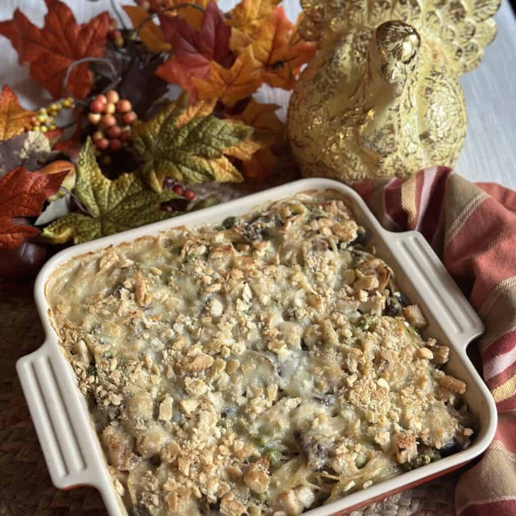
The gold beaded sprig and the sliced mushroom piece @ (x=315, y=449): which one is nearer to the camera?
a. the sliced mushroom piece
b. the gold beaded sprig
a
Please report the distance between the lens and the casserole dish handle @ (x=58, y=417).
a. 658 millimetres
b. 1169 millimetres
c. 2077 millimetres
a
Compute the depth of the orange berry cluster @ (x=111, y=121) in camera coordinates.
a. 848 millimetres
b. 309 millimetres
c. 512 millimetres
a
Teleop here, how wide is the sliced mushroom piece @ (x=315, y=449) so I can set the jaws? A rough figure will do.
18 millimetres
